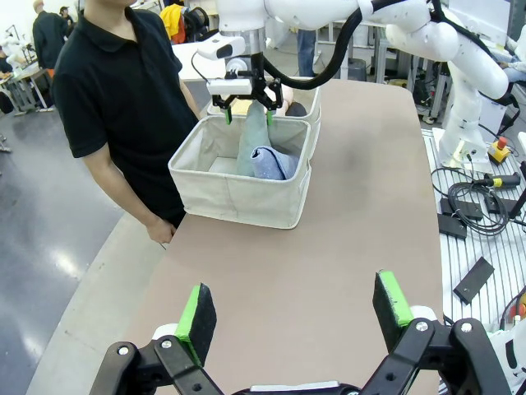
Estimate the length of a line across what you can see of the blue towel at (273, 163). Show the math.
True size ≈ 5.6 cm
Edge pixels: (272, 178), (275, 150)
Apparent size = sqrt((275 - 272)^2 + (178 - 150)^2) = 28 px
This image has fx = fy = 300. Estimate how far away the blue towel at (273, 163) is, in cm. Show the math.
Depth = focal length * true size / apparent size = 300 * 5.6 / 28 = 60.0 cm
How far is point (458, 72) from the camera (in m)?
0.759
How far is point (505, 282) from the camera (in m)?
0.608
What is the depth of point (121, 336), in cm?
134.9
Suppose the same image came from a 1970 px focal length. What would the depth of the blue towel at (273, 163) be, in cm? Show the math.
Depth = focal length * true size / apparent size = 1970 * 5.6 / 28 = 394.0 cm
